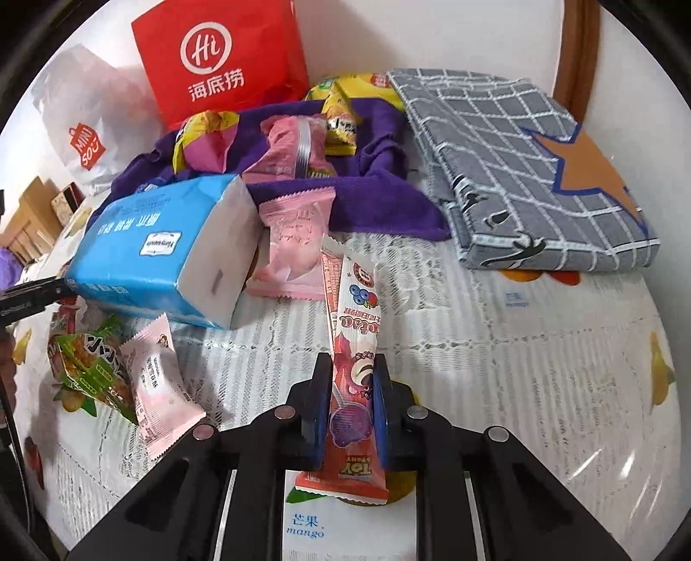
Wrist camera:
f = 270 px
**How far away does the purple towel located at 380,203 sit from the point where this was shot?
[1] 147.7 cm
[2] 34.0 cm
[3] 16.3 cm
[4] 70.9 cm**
3

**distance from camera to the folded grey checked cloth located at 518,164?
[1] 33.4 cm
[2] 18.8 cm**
2

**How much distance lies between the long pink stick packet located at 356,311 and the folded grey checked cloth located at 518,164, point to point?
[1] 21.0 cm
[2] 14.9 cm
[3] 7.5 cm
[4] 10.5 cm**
1

